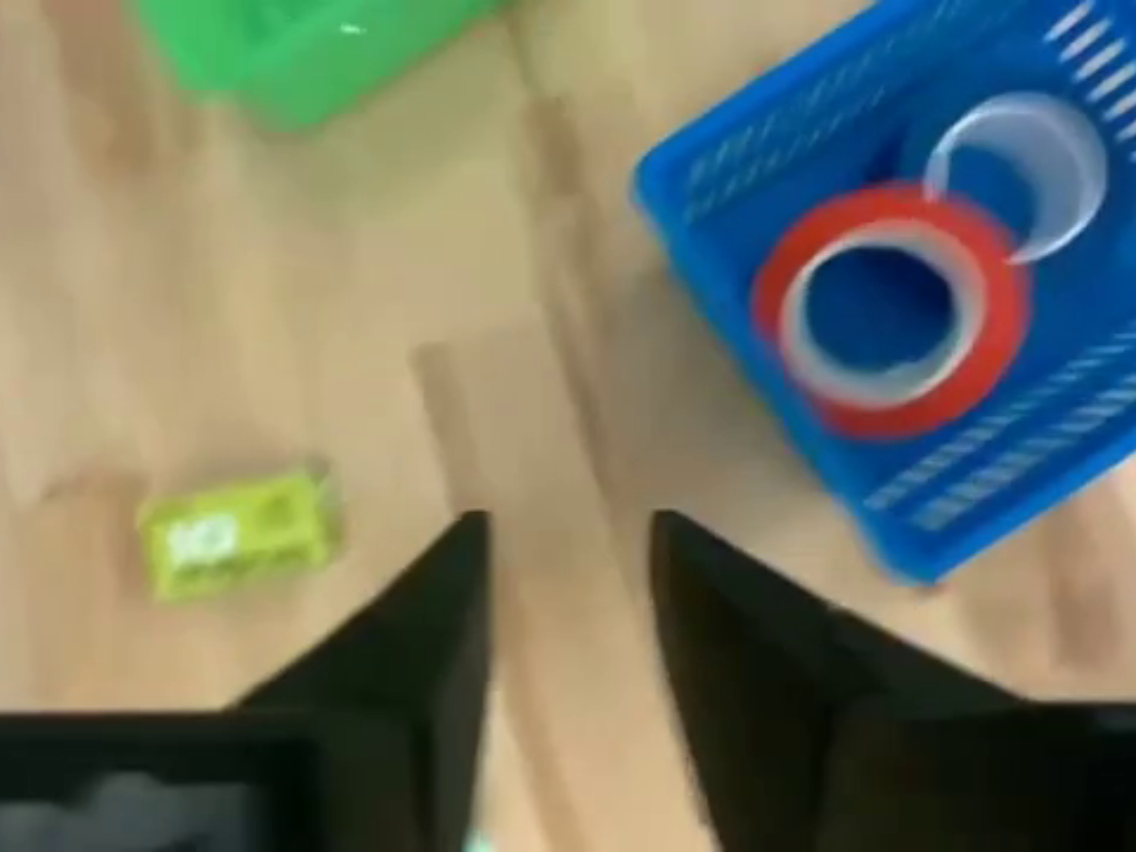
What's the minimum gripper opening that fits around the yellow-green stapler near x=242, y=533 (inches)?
About 1.1 in
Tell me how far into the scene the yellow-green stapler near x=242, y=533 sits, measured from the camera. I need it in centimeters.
About 21.8 cm
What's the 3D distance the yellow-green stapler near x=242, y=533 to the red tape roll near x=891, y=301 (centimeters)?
About 19.5 cm
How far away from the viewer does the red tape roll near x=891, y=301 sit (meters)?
About 0.219 m
